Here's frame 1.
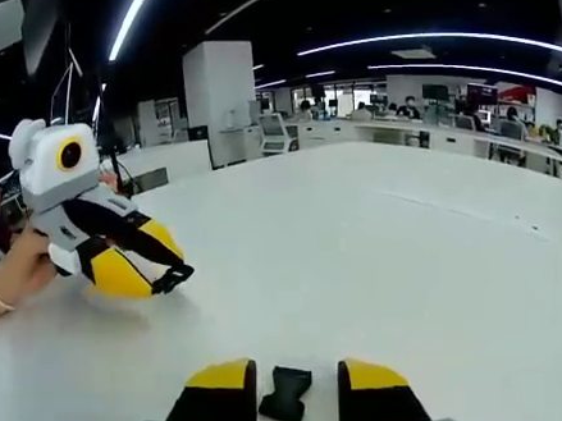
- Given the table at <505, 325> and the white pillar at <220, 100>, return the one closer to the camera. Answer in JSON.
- {"answer": "table"}
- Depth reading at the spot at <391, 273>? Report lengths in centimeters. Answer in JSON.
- {"answer_cm": 19.8}
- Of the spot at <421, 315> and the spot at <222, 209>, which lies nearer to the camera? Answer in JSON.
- {"answer": "spot at <421, 315>"}
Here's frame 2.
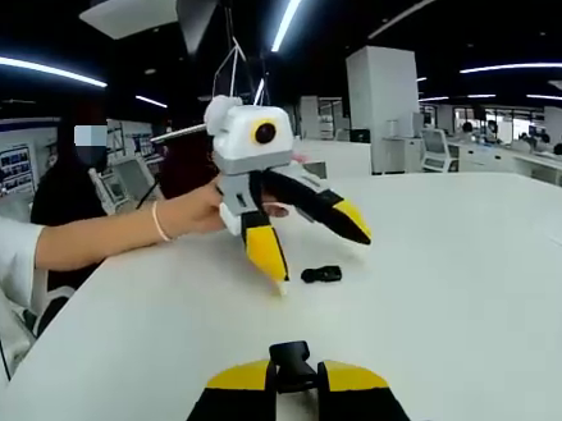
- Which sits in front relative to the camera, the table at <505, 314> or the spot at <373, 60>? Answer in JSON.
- {"answer": "table at <505, 314>"}
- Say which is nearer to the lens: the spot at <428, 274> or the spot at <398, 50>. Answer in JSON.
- {"answer": "spot at <428, 274>"}
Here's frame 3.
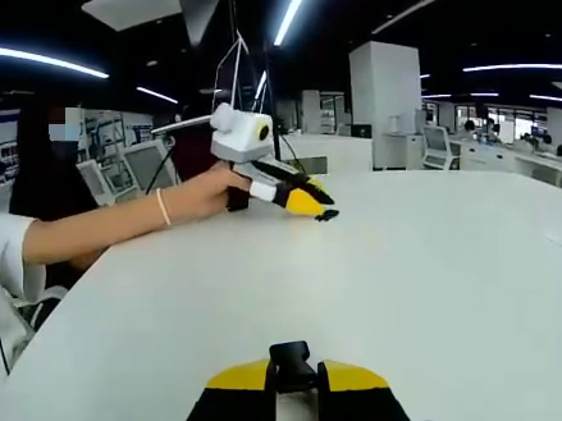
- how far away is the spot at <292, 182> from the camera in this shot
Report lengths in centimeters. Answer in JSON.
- {"answer_cm": 36.2}
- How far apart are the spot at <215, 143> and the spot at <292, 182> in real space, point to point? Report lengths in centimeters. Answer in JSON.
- {"answer_cm": 11.6}
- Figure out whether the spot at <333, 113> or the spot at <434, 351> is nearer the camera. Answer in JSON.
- {"answer": "spot at <434, 351>"}
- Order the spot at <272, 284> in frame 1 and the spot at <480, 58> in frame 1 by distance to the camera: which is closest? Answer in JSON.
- {"answer": "spot at <272, 284> in frame 1"}
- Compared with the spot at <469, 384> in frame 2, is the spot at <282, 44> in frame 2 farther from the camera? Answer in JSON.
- {"answer": true}
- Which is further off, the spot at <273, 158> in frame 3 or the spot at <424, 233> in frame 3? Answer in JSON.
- {"answer": "spot at <273, 158> in frame 3"}
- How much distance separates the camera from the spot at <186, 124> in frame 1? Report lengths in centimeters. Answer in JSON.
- {"answer_cm": 501.3}
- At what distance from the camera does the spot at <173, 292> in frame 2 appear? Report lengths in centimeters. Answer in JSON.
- {"answer_cm": 20.6}
